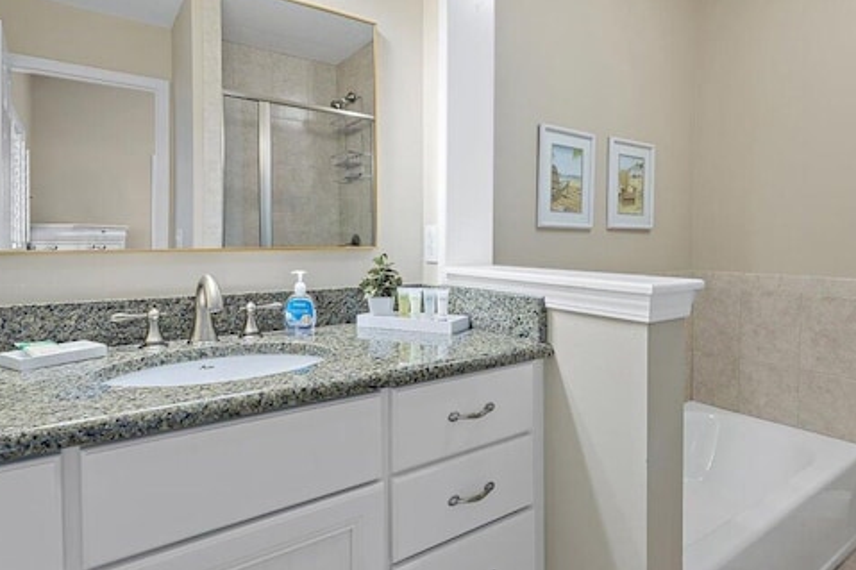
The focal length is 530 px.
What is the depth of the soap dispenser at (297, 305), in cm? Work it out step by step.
Endpoints: (295, 270), (302, 334)
Real size ≈ 18.1 cm
Apparent size = sqrt((302 - 295)^2 + (334 - 270)^2) = 64 px
Distance = focal length * real size / apparent size = 530 * 18.1 / 64 = 149.9 cm
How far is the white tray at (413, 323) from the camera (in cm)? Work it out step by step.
Endpoints: (356, 323), (470, 324)
Real size ≈ 32.7 cm
Apparent size = sqrt((470 - 356)^2 + (324 - 323)^2) = 114 px
Distance = focal length * real size / apparent size = 530 * 32.7 / 114 = 152.0 cm
